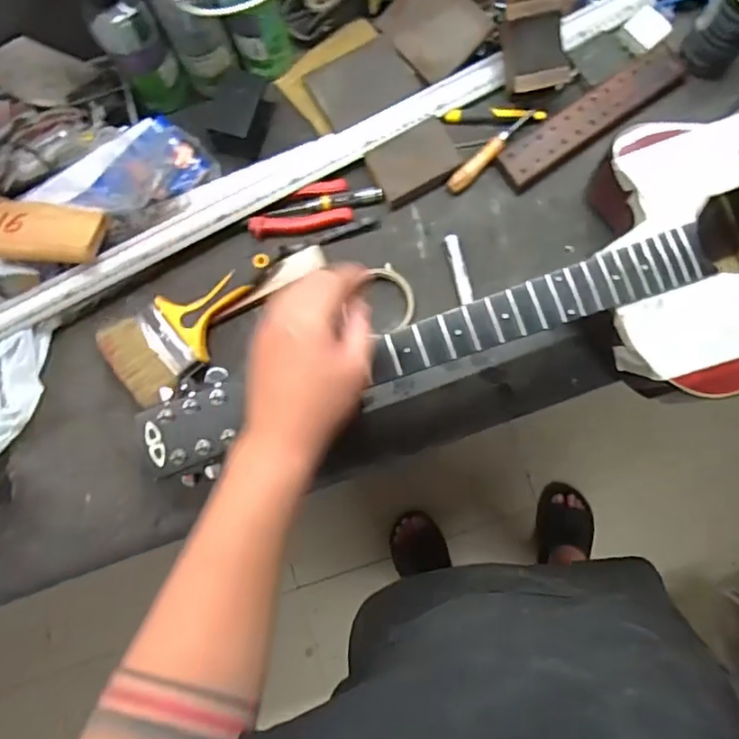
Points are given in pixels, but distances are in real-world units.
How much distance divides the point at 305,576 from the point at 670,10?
1.282m

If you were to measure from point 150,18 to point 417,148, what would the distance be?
32.1 centimetres

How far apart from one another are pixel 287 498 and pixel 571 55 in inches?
25.40

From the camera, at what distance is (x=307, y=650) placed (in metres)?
1.364

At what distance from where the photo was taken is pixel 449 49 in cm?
74.7

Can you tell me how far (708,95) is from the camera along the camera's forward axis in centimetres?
72.2

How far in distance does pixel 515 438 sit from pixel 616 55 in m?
0.861

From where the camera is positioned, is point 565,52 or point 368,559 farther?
point 368,559

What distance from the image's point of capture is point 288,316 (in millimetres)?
450

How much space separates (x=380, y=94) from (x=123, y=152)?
31.7cm

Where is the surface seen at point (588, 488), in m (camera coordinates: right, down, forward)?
(0.506, 0.276, 1.382)

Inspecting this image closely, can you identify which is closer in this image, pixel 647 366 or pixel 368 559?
pixel 647 366

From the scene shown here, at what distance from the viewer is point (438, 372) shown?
0.695 meters

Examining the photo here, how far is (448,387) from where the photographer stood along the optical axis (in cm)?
70.0

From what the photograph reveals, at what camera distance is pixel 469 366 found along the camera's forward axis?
0.686 m

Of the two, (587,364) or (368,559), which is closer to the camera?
(587,364)

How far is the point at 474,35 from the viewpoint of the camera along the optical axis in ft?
2.433

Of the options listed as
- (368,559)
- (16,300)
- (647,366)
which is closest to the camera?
(647,366)

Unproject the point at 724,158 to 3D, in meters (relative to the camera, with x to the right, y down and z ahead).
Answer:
(0.357, -0.213, 0.599)

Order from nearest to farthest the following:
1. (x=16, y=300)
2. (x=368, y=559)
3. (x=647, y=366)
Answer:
(x=647, y=366) → (x=16, y=300) → (x=368, y=559)

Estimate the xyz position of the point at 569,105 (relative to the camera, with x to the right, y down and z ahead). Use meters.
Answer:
(0.242, -0.319, 0.723)

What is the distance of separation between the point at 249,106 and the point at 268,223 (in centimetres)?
13.3

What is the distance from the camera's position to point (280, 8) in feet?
2.382
